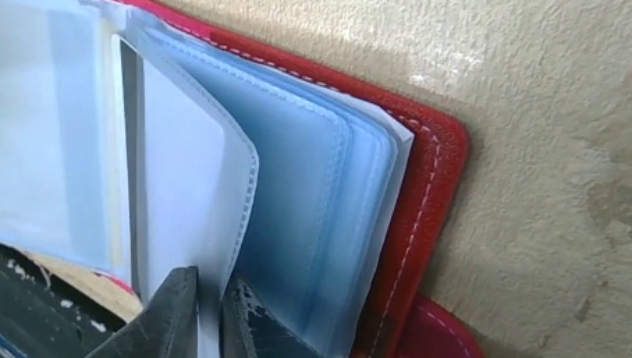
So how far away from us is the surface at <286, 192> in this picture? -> 130 millimetres
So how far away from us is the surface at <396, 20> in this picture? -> 111 millimetres
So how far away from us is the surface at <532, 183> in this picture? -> 110 millimetres
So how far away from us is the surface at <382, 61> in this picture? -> 115 millimetres
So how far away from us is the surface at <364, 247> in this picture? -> 122 millimetres
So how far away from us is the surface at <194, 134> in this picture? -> 135 millimetres
